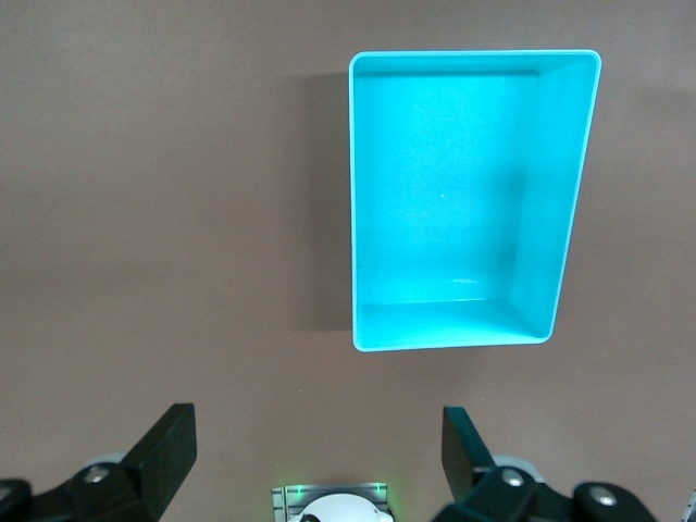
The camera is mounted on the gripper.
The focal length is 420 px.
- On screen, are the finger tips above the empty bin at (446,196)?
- No
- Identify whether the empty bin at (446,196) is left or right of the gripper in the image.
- Right
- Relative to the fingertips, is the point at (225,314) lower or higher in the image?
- Higher
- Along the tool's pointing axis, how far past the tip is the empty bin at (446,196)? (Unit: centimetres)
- 39.0 centimetres
